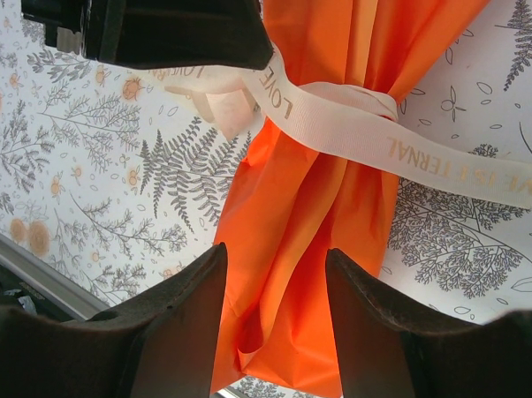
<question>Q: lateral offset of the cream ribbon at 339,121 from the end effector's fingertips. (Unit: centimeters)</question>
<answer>3.0 to the right</answer>
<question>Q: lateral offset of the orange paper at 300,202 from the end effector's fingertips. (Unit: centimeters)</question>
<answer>1.2 to the right</answer>
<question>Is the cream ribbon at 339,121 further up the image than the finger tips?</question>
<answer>yes</answer>
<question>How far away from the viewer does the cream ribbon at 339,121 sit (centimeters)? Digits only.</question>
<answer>16.5</answer>
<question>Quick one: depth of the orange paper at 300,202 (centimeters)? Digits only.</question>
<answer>18.2</answer>
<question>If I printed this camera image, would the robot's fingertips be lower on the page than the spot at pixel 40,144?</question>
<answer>yes</answer>
